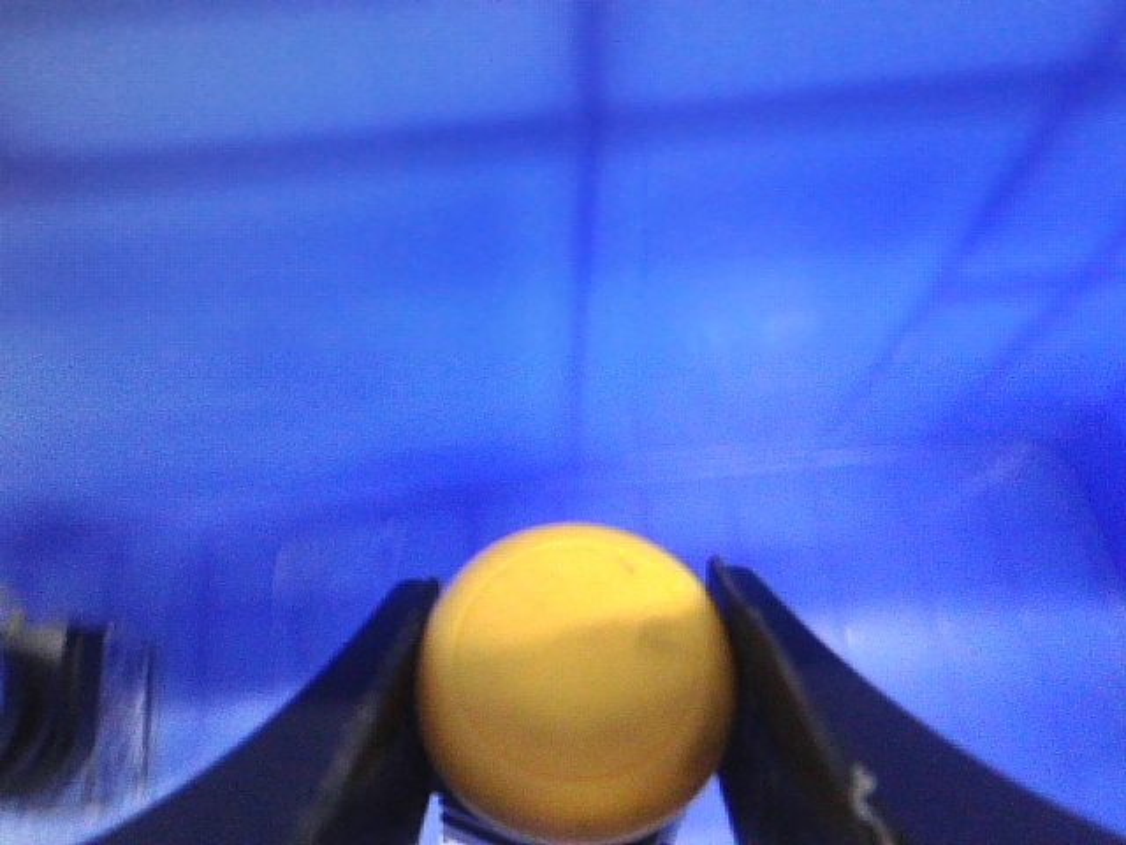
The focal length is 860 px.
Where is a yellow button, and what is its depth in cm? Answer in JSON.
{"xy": [576, 676], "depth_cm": 9.4}
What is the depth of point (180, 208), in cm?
11.7
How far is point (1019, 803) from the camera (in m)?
0.064
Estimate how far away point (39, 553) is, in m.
0.214
